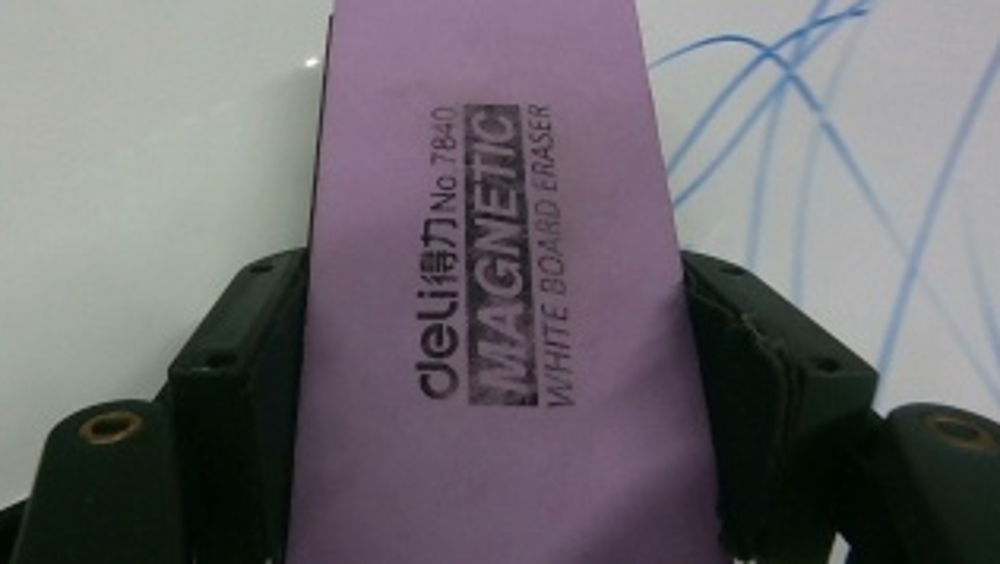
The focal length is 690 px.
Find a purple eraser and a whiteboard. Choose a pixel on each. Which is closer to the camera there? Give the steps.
Purple eraser: at (504, 524), depth ~ 7.4 cm
Whiteboard: at (36, 137), depth ~ 13.7 cm
Depths: 7.4 < 13.7
Closer: purple eraser
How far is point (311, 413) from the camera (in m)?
0.079
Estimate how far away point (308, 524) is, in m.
0.075
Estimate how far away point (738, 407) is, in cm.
7.4
